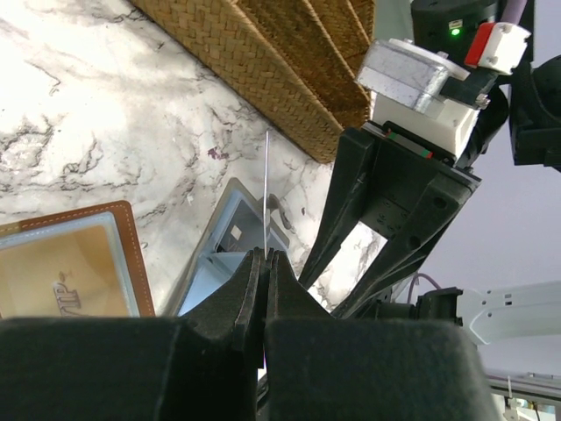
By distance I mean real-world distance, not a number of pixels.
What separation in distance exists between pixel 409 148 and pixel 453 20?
7.9 cm

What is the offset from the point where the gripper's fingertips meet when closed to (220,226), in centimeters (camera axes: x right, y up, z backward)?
(-4.3, 0.9, -12.3)

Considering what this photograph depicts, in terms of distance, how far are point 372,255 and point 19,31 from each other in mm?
542

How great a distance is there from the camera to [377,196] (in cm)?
25.4

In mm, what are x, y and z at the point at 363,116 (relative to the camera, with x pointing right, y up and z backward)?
(101, 125, -436)

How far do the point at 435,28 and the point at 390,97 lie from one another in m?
0.082

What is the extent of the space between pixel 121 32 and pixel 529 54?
0.853 feet

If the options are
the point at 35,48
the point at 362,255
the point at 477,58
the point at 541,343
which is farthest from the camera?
the point at 541,343

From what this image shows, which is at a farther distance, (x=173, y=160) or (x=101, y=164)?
(x=173, y=160)

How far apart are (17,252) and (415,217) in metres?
0.209

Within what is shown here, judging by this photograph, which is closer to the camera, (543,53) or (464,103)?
(464,103)

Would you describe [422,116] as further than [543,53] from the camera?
No

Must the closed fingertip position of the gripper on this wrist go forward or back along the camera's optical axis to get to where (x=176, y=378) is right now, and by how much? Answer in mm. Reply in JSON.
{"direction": "back", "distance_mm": 112}

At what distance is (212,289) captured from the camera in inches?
10.18

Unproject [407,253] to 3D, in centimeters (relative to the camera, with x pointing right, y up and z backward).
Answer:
(7.8, -2.4, -21.6)

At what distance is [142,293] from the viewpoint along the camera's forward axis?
0.213 m

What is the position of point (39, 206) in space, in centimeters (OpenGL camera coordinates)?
(-12.6, 0.4, -17.5)

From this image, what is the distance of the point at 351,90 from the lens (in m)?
0.418

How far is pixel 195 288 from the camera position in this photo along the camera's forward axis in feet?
0.806

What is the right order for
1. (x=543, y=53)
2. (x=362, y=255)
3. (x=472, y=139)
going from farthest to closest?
1. (x=543, y=53)
2. (x=362, y=255)
3. (x=472, y=139)

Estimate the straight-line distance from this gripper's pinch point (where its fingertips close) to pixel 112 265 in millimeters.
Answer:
102

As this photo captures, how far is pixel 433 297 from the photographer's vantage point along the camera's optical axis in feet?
1.673

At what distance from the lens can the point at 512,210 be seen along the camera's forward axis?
697mm

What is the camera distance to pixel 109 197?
206 mm

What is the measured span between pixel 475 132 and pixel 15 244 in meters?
0.289

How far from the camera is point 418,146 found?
0.208 meters

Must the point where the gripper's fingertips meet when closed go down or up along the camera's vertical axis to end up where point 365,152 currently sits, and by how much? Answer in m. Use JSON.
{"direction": "up", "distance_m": 0.058}
